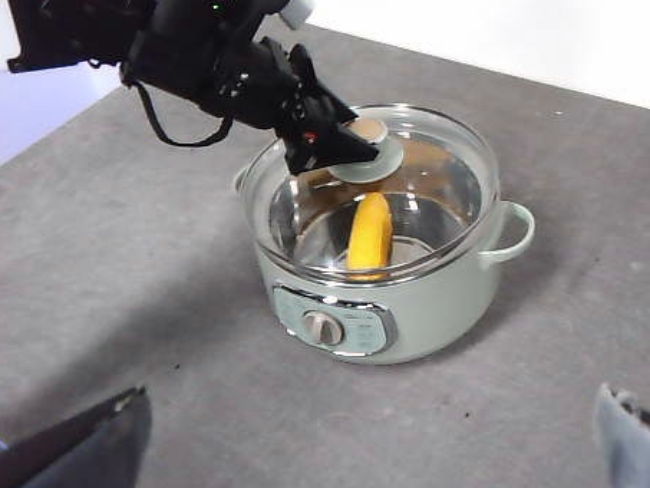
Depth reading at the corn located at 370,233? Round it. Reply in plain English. The depth of the corn located at 370,233 is 64 cm.
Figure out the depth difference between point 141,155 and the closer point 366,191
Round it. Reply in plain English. Point 141,155 is farther from the camera than point 366,191 by 25 cm.
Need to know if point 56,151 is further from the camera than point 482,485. yep
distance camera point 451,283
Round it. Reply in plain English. Seen from the camera, point 451,283 lies at a depth of 54 cm.
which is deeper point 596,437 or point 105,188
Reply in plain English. In this photo, of point 596,437 and point 105,188, the more distant one is point 105,188.
